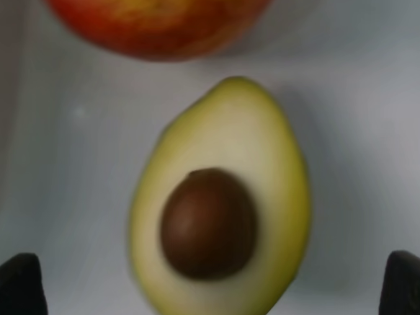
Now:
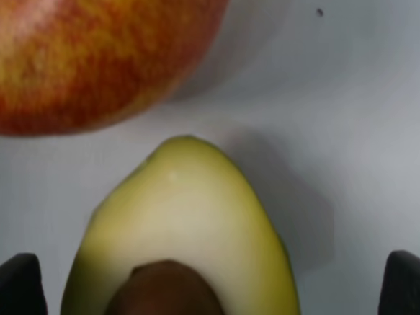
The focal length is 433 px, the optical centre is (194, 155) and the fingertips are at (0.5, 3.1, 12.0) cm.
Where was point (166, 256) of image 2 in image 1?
[215, 164]
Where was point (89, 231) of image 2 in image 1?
[158, 145]
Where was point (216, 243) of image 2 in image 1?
[253, 158]
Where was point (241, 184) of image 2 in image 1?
[277, 116]
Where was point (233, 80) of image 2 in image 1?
[277, 44]
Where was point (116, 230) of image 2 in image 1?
[179, 144]
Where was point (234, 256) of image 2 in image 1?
[265, 168]
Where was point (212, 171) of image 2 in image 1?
[256, 104]
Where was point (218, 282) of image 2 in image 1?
[250, 186]
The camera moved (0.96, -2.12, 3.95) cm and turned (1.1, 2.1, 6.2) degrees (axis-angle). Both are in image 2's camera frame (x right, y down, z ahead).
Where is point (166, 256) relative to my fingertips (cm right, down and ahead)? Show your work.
Match in image 1: (215, 164)
Lens distortion: small
Without the rotation = (215, 164) rotated by (-1.1, -2.1, -6.2) degrees = (200, 171)
Disparity in y = 171 - 256 = -85 px
Pixels from centre = 171 - 155 = 16 px
Depth = (focal length * move down - pixels from centre * move ahead) / disparity = (433 * (-2.12) - 16 * 3.95) / (-85) = (-917.96 - 63.2) / (-85) = -981.16 / (-85) = 11.5 cm
Right of the camera = (x - centre x) * depth / focal length = (166 - 194) * 11.5 / 433 = -0.7 cm
Down from the camera = (y - centre y) * depth / focal length = (256 - 155) * 11.5 / 433 = 2.7 cm
From the fingertips = (right, down, depth) - fingertips = (-0.7, 2.7, 11.5) - (0.5, 3.1, 12.0) = (-1.2, -0.4, -0.5) cm
Would the fingertips close on that exact spot? yes
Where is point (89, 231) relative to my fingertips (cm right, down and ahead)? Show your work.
Match in image 1: (158, 145)
Lens distortion: small
Without the rotation = (158, 145) rotated by (-1.1, -2.1, -6.2) degrees = (142, 158)
Disparity in y = 158 - 231 = -73 px
Pixels from centre = 158 - 155 = 3 px
Depth = (focal length * move down - pixels from centre * move ahead) / disparity = (433 * (-2.12) - 3 * 3.95) / (-73) = (-917.96 - 11.85) / (-73) = -929.81 / (-73) = 12.7 cm
Right of the camera = (x - centre x) * depth / focal length = (89 - 194) * 12.7 / 433 = -3.1 cm
Down from the camera = (y - centre y) * depth / focal length = (231 - 155) * 12.7 / 433 = 2.2 cm
From the fingertips = (right, down, depth) - fingertips = (-3.1, 2.2, 12.7) - (0.5, 3.1, 12.0) = (-3.6, -0.9, 0.7) cm
Would the fingertips close on that exact spot? maybe
